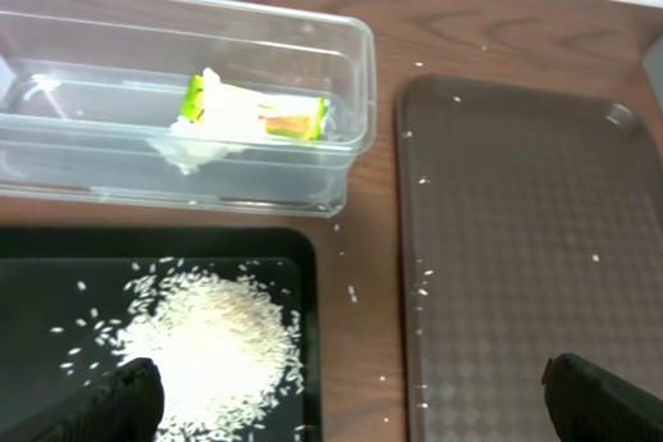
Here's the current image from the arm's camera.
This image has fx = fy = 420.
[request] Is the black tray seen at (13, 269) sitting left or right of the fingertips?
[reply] left
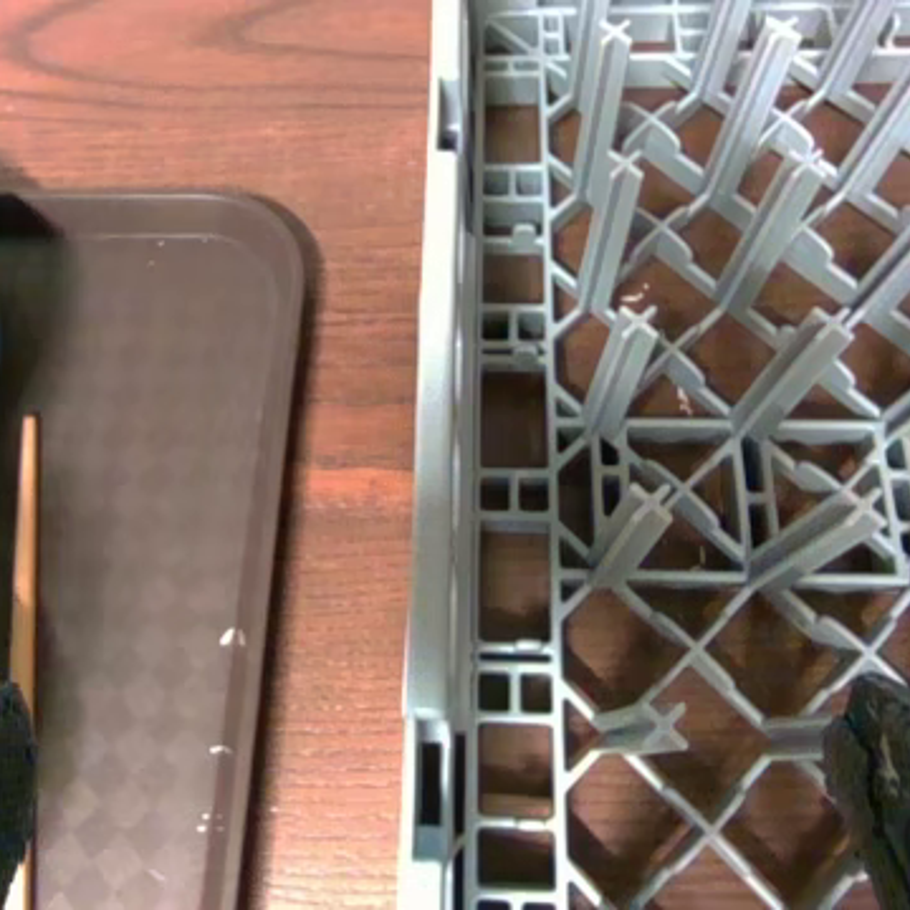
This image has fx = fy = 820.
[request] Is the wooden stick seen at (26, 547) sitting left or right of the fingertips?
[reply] left
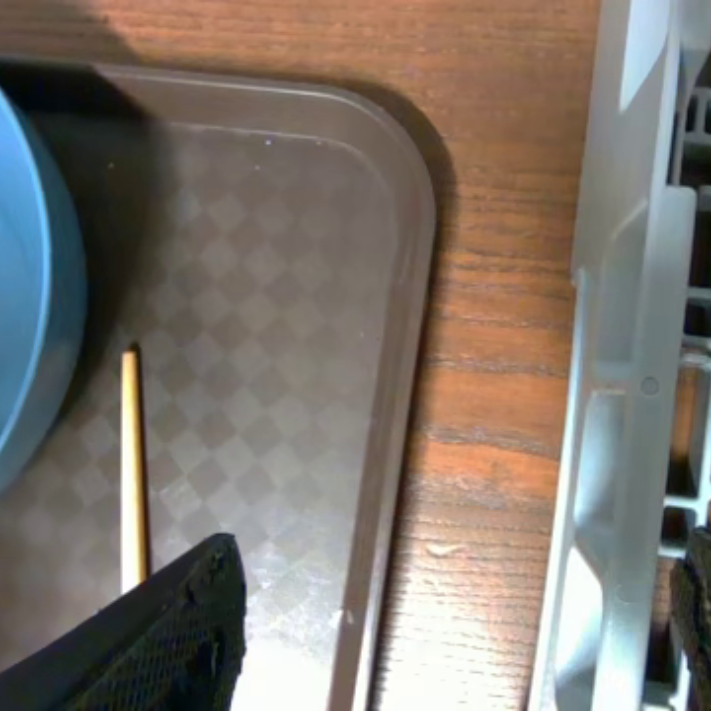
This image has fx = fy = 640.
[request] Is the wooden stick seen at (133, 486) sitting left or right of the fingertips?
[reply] left
